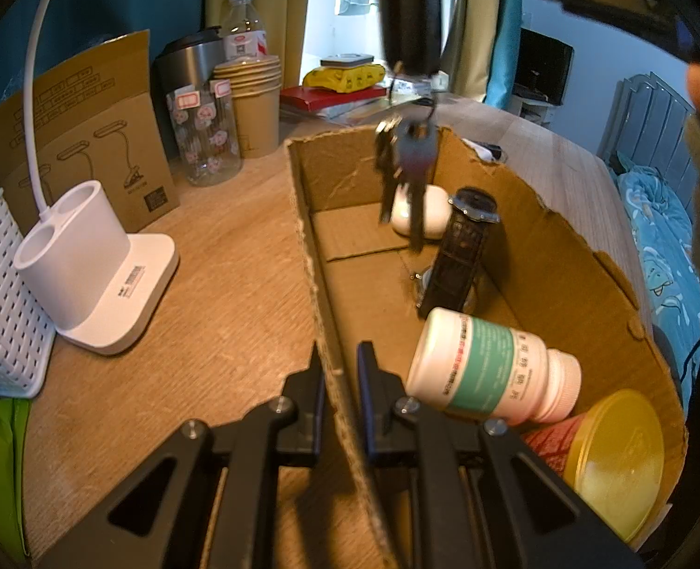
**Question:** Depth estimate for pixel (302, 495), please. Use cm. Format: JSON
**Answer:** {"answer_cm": 9.7}

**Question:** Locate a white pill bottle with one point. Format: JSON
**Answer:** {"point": [486, 369]}

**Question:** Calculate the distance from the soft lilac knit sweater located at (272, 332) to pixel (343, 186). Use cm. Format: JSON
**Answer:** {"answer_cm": null}

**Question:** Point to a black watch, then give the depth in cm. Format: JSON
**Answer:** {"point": [462, 253], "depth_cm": 12.4}

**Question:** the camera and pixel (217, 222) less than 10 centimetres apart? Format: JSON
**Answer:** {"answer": false}

